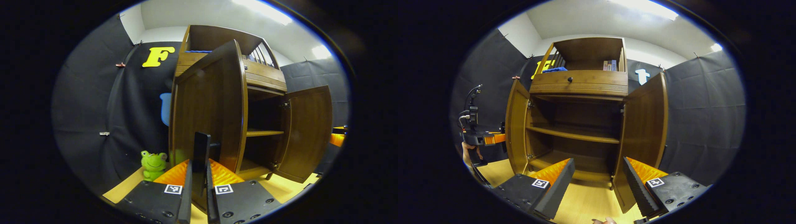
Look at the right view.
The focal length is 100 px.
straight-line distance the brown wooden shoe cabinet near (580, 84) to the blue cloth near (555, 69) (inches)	10.1
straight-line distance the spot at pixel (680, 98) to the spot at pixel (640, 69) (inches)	25.5
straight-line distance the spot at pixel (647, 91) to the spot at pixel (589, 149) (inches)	29.4
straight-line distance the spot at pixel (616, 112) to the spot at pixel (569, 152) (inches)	23.0
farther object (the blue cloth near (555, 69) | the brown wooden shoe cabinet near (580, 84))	blue cloth
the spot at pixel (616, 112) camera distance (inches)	33.0
